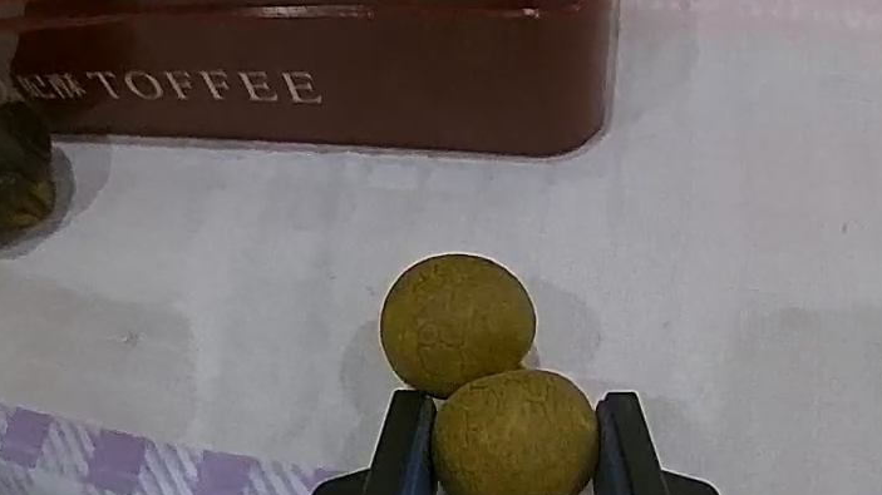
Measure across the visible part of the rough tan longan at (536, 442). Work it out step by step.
Physical size ≈ 2.4 cm
Opposite edges: (439, 473), (596, 424)
Apparent size = √((596 - 439)² + (473 - 424)²) = 164 px
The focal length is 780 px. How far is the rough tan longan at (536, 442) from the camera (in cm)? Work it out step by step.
Distance = focal length × physical size / apparent size = 780 × 2.4 / 164 = 11.4 cm
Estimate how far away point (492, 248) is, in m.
0.162
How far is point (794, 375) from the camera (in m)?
0.143
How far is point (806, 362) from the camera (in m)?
0.144
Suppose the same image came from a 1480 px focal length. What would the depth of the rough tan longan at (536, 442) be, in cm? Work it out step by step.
Distance = focal length × physical size / apparent size = 1480 × 2.4 / 164 = 21.7 cm
